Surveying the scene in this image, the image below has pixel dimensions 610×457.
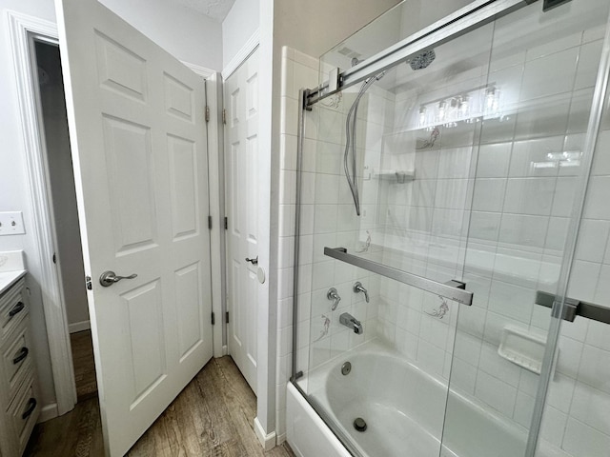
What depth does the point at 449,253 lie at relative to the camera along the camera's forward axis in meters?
1.29

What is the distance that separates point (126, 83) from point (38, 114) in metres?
0.50

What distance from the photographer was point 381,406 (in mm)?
1411

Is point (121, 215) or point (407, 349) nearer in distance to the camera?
point (121, 215)

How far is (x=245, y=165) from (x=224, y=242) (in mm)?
616

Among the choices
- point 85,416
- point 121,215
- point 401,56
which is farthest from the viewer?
point 85,416

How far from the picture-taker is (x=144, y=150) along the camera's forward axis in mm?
1200

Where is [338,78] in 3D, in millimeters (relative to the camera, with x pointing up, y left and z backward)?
(613, -138, -1021)

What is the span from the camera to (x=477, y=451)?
955 mm

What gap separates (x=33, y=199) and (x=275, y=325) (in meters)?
1.31

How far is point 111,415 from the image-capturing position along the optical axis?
109 centimetres

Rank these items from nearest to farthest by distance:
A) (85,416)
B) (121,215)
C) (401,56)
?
(401,56) → (121,215) → (85,416)

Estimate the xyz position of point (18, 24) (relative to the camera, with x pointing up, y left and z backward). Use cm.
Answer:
(91, 127, -111)

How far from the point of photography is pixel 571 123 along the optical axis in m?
0.86

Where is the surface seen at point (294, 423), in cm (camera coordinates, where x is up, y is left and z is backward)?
(-94, 5, -121)

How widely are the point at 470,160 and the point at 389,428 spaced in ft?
4.66

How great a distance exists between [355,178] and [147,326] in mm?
1327

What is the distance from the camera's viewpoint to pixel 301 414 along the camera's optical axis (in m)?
1.15

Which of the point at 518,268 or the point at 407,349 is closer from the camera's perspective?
the point at 518,268

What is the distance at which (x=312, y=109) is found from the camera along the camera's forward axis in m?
1.10

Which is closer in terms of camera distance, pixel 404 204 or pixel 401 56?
pixel 401 56

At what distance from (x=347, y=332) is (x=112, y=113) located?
5.11ft

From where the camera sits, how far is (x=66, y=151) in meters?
1.96
